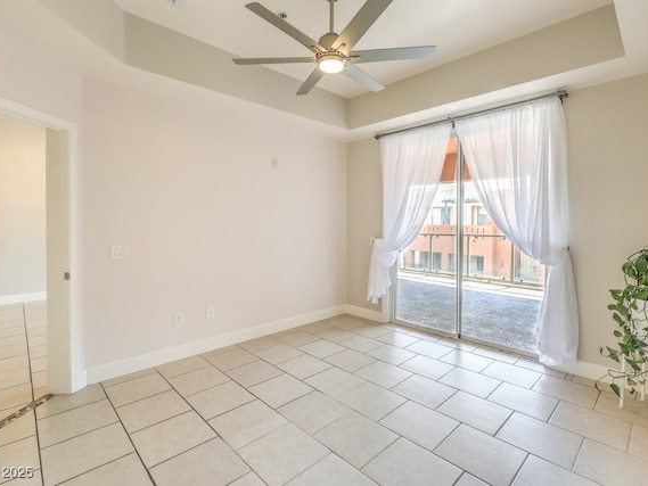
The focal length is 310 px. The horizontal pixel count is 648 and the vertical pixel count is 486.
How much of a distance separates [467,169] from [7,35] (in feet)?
13.9

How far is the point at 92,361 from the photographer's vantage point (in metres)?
2.88

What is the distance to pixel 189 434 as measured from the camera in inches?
85.5

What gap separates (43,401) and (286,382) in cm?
192

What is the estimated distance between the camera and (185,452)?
78.6 inches

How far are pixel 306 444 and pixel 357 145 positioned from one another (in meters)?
4.03

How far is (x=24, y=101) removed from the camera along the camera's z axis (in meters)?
2.31

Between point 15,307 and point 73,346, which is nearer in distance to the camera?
point 73,346

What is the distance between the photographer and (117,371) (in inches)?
118

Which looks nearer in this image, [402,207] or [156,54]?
[156,54]

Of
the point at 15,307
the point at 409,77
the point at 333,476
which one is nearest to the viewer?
the point at 333,476

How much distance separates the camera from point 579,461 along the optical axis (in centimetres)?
185

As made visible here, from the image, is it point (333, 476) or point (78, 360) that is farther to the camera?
point (78, 360)

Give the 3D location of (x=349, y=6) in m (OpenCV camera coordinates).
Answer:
(0.20, -1.83, 2.42)

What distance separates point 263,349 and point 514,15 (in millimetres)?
3965

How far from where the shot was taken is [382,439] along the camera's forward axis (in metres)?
2.08

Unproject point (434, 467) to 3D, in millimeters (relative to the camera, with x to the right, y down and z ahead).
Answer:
(651, 1319, 1831)

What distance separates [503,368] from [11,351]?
524 centimetres

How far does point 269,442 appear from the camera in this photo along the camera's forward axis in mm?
2084

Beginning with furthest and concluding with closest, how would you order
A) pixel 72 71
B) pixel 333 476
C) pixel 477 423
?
pixel 72 71
pixel 477 423
pixel 333 476

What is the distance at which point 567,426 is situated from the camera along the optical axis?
7.19 feet

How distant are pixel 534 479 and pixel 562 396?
117 cm

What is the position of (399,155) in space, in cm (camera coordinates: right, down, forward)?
(101, -117, 418)
